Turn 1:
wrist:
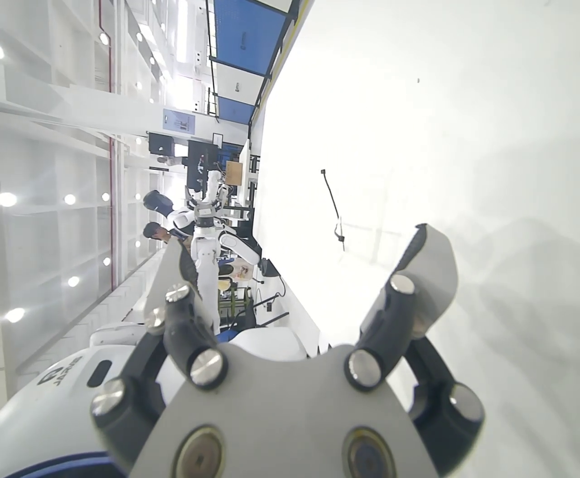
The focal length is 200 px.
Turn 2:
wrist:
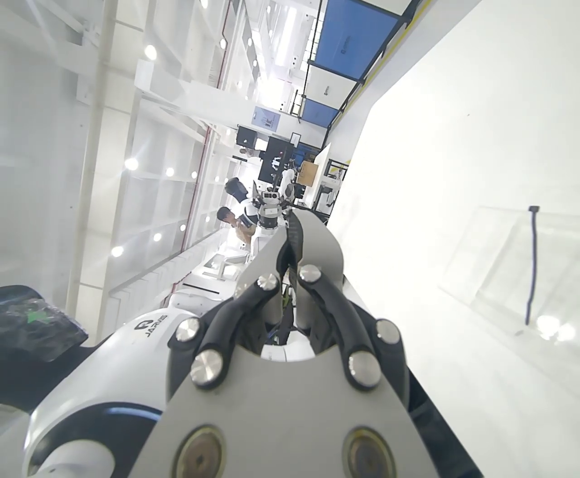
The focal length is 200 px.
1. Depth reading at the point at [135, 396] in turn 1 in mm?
61 mm
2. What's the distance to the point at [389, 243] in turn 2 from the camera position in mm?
418 mm
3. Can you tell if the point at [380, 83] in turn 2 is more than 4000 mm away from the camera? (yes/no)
no
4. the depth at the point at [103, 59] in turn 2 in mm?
2421 mm
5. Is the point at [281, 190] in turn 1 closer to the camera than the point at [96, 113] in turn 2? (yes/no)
yes
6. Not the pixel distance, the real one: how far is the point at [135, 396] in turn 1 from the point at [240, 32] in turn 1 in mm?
3758 mm
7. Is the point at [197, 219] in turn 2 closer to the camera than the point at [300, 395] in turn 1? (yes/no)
no
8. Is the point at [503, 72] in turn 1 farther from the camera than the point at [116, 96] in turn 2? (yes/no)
no
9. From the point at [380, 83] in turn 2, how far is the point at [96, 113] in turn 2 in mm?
3662 mm
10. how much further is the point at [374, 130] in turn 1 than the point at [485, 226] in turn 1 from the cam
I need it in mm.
102 mm
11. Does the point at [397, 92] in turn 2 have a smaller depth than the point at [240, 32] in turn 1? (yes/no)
yes
